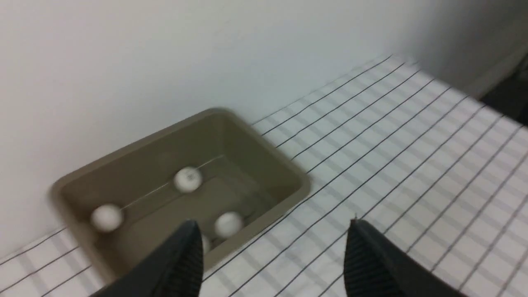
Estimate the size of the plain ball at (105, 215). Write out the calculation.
Actual size ≈ 4.1 cm
Edges: (101, 205), (112, 231)
Size in the image = √((112 − 101)² + (231 − 205)²) = 28 px
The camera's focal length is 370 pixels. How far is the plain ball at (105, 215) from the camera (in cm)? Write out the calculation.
Distance from the camera = focal length × actual size ÷ size in the image = 370 × 4.1 ÷ 28 = 54.2 cm
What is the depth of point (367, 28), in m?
0.760
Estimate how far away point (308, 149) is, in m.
0.700
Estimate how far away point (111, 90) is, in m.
0.483
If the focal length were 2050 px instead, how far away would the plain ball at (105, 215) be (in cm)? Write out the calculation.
Distance from the camera = focal length × actual size ÷ size in the image = 2050 × 4.1 ÷ 28 = 300.2 cm
